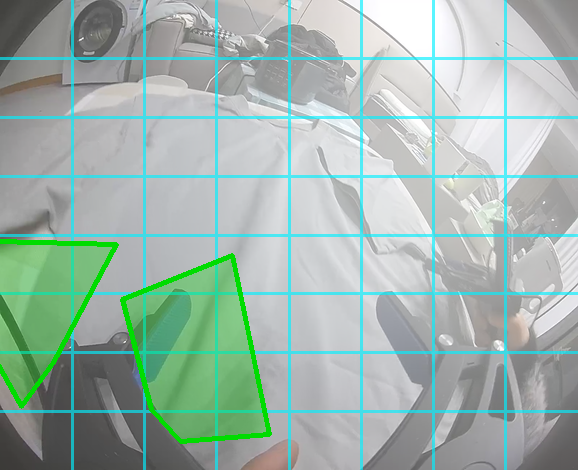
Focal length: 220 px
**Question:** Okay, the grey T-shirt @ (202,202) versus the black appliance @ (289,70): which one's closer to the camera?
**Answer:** The grey T-shirt.

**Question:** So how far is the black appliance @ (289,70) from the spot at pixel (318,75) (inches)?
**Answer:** 5.7 inches.

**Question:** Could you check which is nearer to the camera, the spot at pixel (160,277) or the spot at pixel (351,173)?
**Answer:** The spot at pixel (160,277).

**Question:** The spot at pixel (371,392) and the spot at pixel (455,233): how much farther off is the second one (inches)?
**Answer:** 10.9 inches.

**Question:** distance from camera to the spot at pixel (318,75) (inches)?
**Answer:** 32.5 inches.

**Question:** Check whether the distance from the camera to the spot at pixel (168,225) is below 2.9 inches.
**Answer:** No.

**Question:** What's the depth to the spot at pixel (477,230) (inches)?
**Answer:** 16.7 inches.

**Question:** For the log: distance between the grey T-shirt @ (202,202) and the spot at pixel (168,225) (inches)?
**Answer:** 1.7 inches.

